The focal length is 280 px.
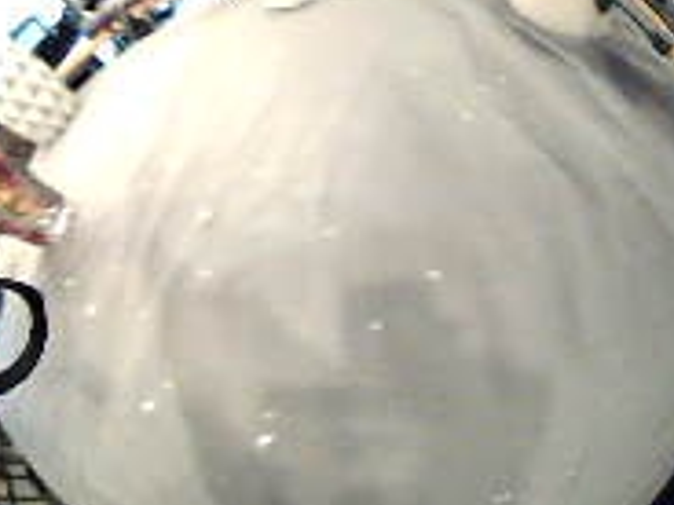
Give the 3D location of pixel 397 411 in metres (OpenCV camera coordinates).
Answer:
(0.034, 0.081, 0.140)

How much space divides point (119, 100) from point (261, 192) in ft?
1.243

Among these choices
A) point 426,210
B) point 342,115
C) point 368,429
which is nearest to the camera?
point 368,429

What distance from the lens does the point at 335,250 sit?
174mm

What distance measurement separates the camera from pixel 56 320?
0.196m

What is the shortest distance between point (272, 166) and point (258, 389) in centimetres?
15.4

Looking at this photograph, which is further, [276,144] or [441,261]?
[276,144]

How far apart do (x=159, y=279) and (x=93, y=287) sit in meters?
0.088

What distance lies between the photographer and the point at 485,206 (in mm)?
162

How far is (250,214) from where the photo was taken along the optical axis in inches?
7.65

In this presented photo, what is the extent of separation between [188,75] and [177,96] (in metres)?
0.045

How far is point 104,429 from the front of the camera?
0.155 m

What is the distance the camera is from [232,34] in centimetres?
29.7

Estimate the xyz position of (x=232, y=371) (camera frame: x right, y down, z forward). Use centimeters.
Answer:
(-5.9, 7.5, 16.1)

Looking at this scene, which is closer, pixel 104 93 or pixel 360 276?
pixel 360 276

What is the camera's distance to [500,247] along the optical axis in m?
0.154

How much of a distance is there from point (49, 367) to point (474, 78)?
462mm

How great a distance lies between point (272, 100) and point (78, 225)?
267mm

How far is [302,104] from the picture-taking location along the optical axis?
21.9cm

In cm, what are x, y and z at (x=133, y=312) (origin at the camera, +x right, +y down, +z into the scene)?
(-15.5, 5.5, 18.5)

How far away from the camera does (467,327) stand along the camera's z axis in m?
0.146

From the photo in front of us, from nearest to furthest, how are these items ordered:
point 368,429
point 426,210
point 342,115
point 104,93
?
point 368,429 → point 426,210 → point 342,115 → point 104,93

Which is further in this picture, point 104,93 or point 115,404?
point 104,93
